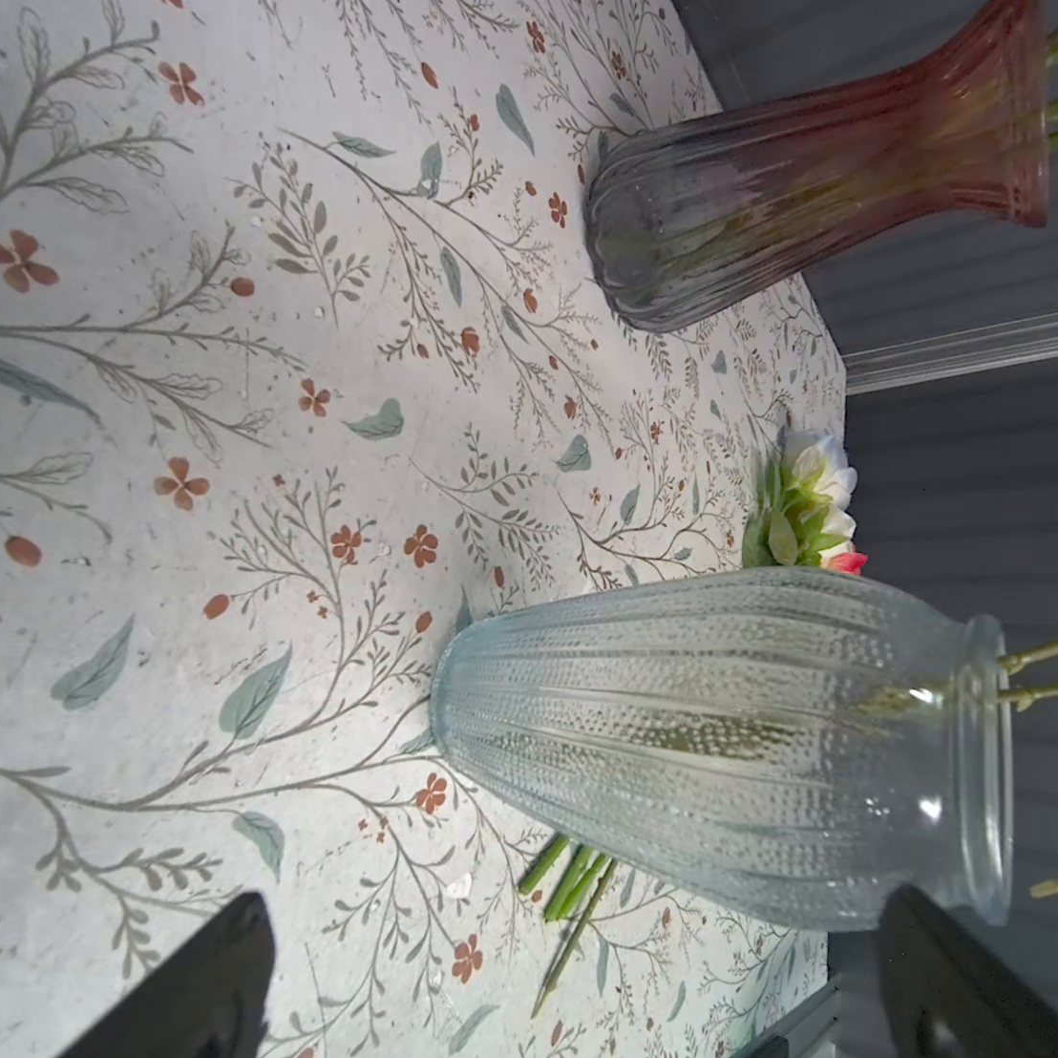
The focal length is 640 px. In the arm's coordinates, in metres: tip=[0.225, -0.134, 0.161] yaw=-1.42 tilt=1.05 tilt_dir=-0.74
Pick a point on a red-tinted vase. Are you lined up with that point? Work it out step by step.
Red-tinted vase: pixel (730, 197)
Going straight down, the gripper lands at: (139, 791)
Error right in the picture ≈ 0.217 m
Error up in the picture ≈ 0.247 m
Picture right, in the arm's axes = (cos(yaw), sin(yaw)) = (cos(-1.42), sin(-1.42)) = (0.150, -0.989)
Picture up, in the arm's axes = (-sin(yaw), cos(yaw)) = (0.989, 0.150)
Move = error right × picture right + error up × picture up = 0.217 × (0.150, -0.989) + 0.247 × (0.989, 0.150) = (0.277, -0.178) m
Target = tip + move = (0.225, -0.134) + (0.277, -0.178) = (0.502, -0.312) m
Distance to move = √(0.277² + (-0.178)²) = 0.329 m
Lined up (within 0.02 m)? 0.329 ≥ 0.02, so no
